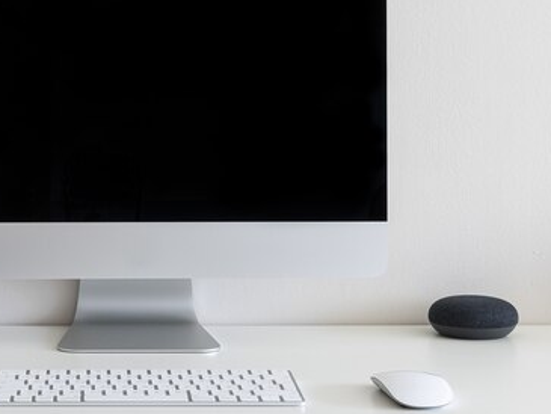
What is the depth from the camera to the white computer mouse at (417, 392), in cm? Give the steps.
Edges: (371, 381), (451, 386)
Real span across the line of sight ≈ 8.4 cm
Span in pixels = sqrt((451 - 371)^2 + (386 - 381)^2) = 80 px
Focal length ≈ 1070 px
Distance = focal length * real span / span in pixels = 1070 * 8.4 / 80 = 112.3 cm
